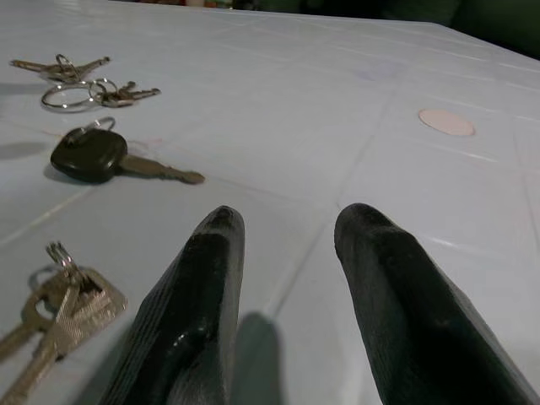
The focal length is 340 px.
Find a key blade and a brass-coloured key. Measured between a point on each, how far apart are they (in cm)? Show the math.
Key blade: at (137, 164), depth ≈ 18.2 cm
Brass-coloured key: at (62, 71), depth ≈ 25.5 cm
Difference across the image ≈ 11.4 cm
Depth difference = 25.5 - 18.2 = 7.3 cm
Total distance = √(difference across the image² + depth difference²) = √(11.4² + 7.3²) = 13.5 cm
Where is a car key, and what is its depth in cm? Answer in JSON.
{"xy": [96, 156], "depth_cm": 17.3}
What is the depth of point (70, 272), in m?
0.129
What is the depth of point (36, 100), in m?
0.222
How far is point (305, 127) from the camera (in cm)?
25.0
